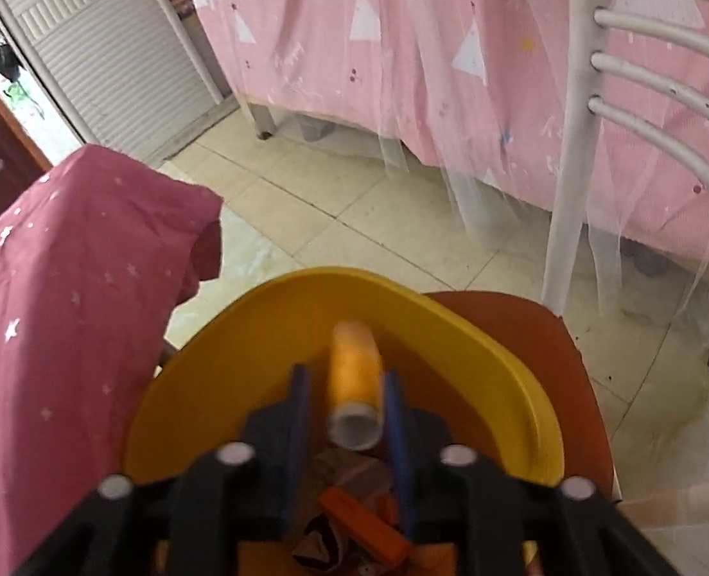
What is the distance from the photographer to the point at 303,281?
0.253 metres

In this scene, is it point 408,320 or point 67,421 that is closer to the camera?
point 67,421

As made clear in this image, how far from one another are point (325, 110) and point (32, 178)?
2177 millimetres

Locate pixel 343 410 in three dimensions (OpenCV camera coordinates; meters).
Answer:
(-0.003, 0.035, 0.110)

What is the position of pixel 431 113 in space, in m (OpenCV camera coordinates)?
(0.178, -0.400, 0.839)

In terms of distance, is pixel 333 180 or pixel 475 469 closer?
pixel 475 469

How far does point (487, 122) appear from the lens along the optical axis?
74.5 cm

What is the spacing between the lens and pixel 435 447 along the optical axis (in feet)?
0.276

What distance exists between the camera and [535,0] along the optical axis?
0.522 meters

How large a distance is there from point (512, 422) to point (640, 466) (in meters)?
0.700

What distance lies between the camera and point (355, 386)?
0.116 meters

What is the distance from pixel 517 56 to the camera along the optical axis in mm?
618

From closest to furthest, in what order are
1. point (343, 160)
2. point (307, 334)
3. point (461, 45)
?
point (307, 334)
point (461, 45)
point (343, 160)

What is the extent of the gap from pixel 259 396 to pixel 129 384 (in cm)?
11.5

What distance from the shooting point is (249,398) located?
291mm

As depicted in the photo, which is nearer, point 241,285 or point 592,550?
point 592,550

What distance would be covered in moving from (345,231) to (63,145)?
2.132 m

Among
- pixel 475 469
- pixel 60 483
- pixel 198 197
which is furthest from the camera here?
pixel 198 197

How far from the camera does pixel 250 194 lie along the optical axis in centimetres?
148.8

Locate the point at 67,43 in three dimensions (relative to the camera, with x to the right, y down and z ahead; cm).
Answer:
(-138.7, -119.2, 125.4)

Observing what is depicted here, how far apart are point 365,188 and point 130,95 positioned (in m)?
1.425

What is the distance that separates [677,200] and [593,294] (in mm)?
375

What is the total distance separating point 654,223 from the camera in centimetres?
54.6
